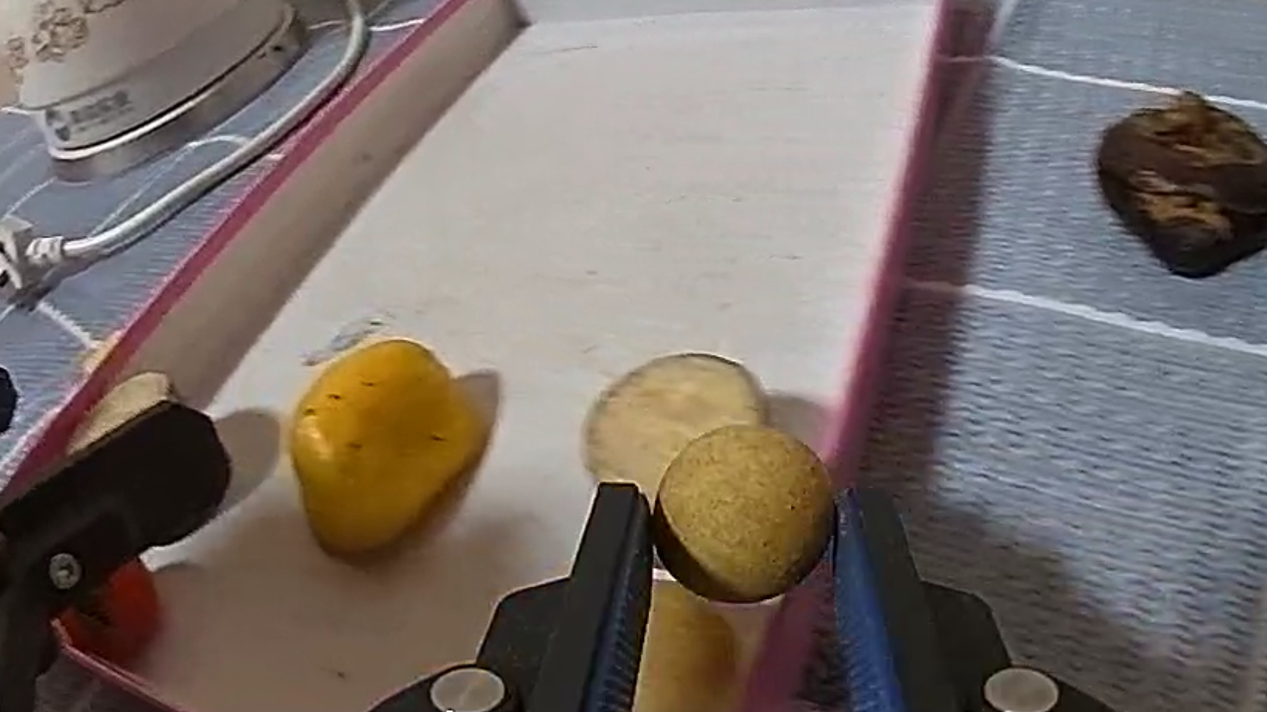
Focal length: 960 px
<question>Does the small round tan fruit at (747, 499) measure under 0.009 metres across? Write 1 for yes and 0 for no.</question>
<answer>0</answer>
<question>In relation to the blue checked cloth at (1244, 527), is the small round tan fruit at (747, 499) right or left in the image?</question>
<answer>Left</answer>
